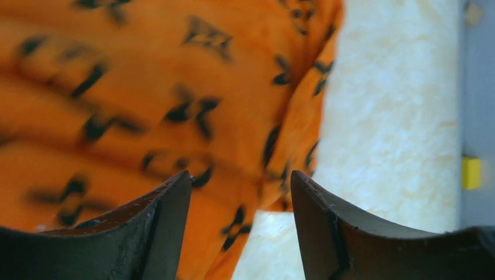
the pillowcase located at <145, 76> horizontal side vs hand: left
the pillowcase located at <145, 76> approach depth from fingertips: 4 inches
